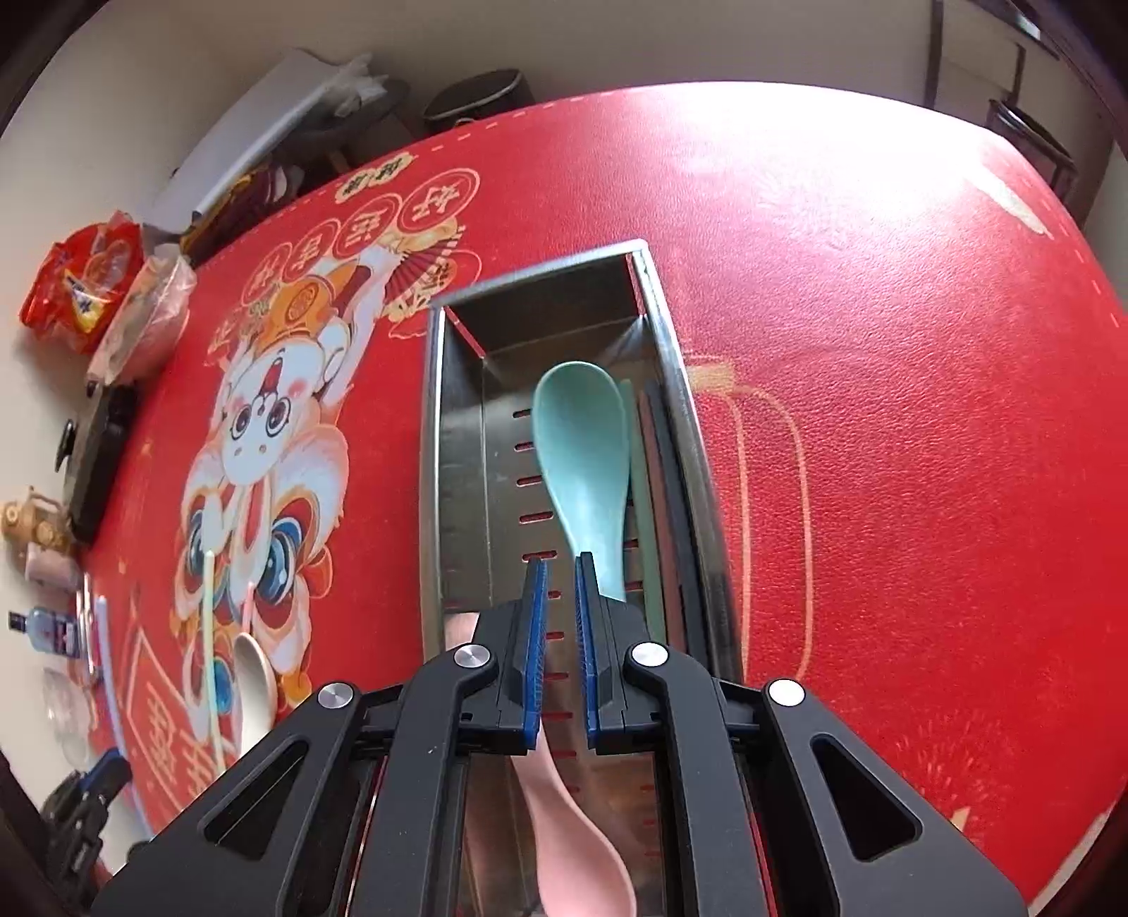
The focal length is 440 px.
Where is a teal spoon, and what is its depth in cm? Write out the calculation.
Position in the image: (582, 445)
Endpoints: (544, 484), (629, 479)
Apparent span = sqrt((629 - 544)**2 + (484 - 479)**2) = 85 px
Real span ~ 3.2 cm
Distance = focal length * real span / apparent span = 440 * 3.2 / 85 = 16.6 cm
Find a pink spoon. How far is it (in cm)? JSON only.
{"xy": [572, 833], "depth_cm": 11.5}
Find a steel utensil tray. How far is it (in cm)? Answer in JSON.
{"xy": [452, 452], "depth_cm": 16.2}
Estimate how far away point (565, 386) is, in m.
0.168
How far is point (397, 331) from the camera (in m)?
0.239
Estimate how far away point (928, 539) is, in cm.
12.4
